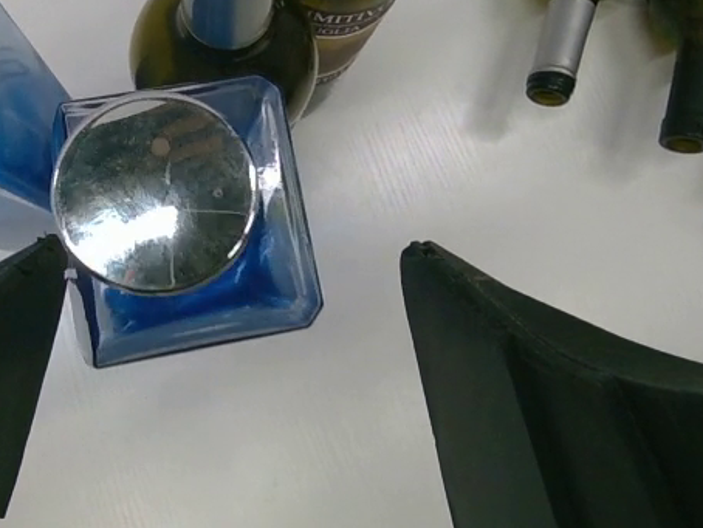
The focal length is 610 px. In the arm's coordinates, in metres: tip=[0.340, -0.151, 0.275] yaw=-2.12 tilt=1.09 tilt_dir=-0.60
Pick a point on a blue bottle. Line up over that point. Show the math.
Blue bottle: at (181, 219)
Spot straight below the gripper: (236, 255)
Error right in the image ≈ -0.012 m
Error up in the image ≈ 0.004 m
Image right, in the arm's axes = (cos(yaw), sin(yaw)) = (cos(-2.12), sin(-2.12)) = (-0.522, -0.853)
Image up, in the arm's axes = (-sin(yaw), cos(yaw)) = (0.853, -0.522)
Move = error right * image right + error up * image up = -0.012 * (-0.522, -0.853) + 0.004 * (0.853, -0.522) = (0.010, 0.008) m
Target = tip + move = (0.340, -0.151) + (0.010, 0.008) = (0.350, -0.143) m
Length of the move = sqrt(0.010^2 + 0.008^2) = 0.013 m
Lined up to begin with (within 0.02 m)? 0.013 < 0.02, so yes
